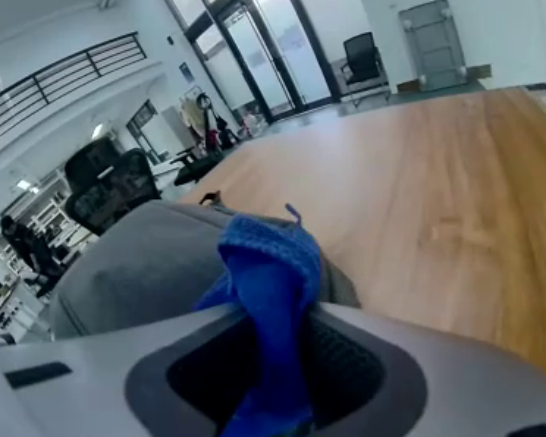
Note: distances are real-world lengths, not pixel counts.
The distance of point (360, 98) from point (372, 96) is about 0.7 ft.
Point (372, 96) is at a depth of 9.9 ft.
Between point (187, 85) and point (427, 96), the one that comes first in depth is point (427, 96).
